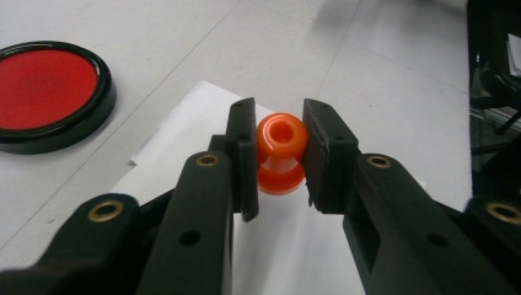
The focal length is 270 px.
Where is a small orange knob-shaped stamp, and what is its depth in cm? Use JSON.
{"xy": [280, 129], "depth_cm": 10.2}
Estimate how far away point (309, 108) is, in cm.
10.1
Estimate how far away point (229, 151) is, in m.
0.080
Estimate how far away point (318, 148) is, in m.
0.086
